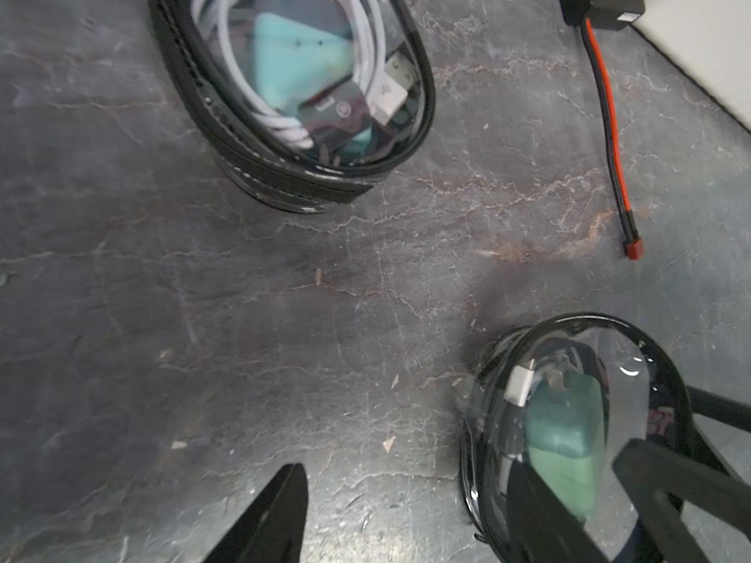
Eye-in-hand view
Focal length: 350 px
Straight-line range from the fingertips to the teal adapter @ (293, 53): 12.8 cm.
